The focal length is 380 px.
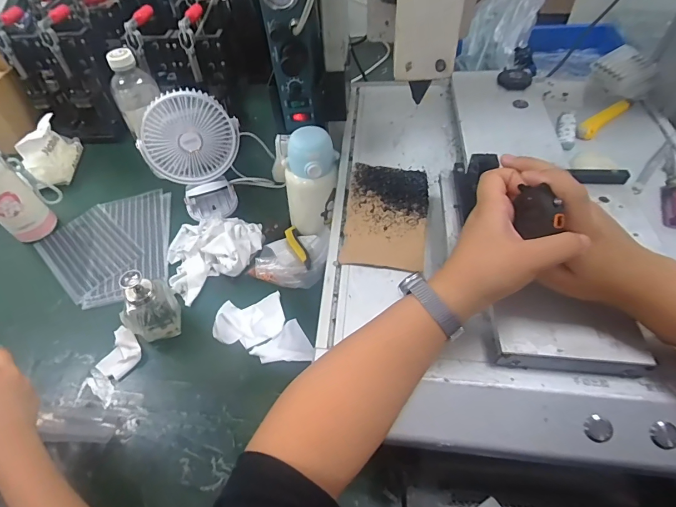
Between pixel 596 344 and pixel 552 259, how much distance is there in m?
0.12

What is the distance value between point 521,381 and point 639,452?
0.328 feet

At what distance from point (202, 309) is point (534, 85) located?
23.30 inches

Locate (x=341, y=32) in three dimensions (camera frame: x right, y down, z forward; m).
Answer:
(0.003, -0.294, 0.513)

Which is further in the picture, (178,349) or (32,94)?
(32,94)

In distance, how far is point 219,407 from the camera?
1.593 feet

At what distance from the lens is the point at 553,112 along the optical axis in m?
0.56

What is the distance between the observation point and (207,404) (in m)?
0.49

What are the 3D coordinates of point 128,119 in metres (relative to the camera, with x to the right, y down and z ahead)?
(-0.368, -0.236, 0.652)

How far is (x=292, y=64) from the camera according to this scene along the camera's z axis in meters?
0.48

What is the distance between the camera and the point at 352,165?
54.8cm

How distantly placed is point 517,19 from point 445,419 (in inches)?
29.13

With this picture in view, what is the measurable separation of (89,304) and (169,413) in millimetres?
231

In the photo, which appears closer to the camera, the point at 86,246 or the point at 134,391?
the point at 134,391

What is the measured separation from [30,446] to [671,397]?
0.60 m

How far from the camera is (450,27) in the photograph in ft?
1.12

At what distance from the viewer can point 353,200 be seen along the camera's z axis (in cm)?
49.0

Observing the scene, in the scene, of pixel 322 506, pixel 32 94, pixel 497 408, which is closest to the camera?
pixel 322 506

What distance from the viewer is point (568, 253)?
28.4cm

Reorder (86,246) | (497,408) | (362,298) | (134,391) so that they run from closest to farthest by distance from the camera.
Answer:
(497,408), (362,298), (134,391), (86,246)

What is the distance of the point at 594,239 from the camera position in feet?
0.99

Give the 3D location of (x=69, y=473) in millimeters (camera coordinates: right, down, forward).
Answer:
(-314, 257, 429)

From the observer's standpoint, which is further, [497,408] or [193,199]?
[193,199]
